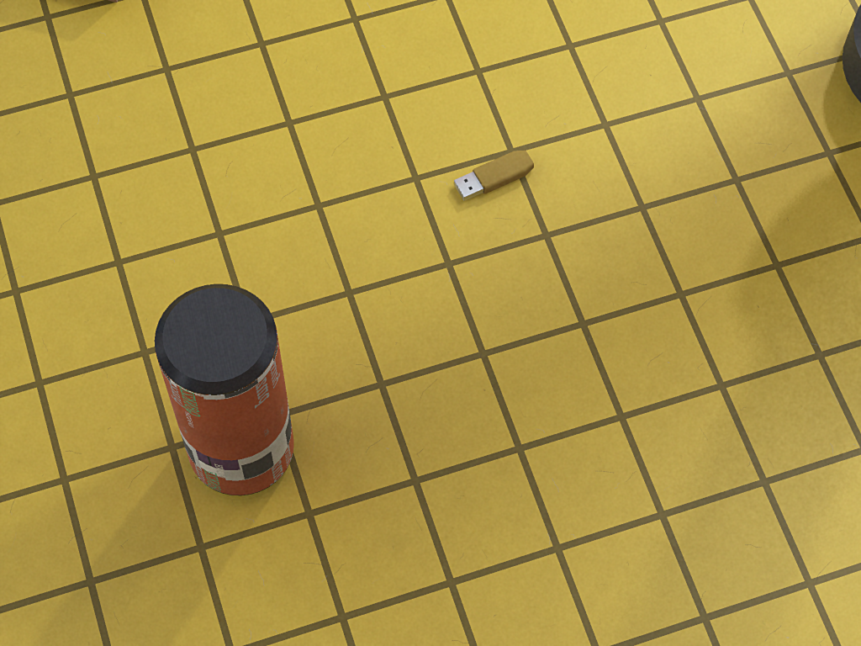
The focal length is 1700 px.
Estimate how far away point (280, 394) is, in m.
0.773
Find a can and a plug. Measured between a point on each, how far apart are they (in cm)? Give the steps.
Can: pixel (226, 387), depth ≈ 72.6 cm
Plug: pixel (494, 174), depth ≈ 91.7 cm
Gap in the image plane ≈ 16.2 cm
Depth gap = 91.7 − 72.6 = 19.1 cm
Distance = √(gap in the image plane² + depth gap²) = √(16.2² + 19.1²) = 25.0 cm
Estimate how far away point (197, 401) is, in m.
0.736
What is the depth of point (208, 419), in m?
0.752
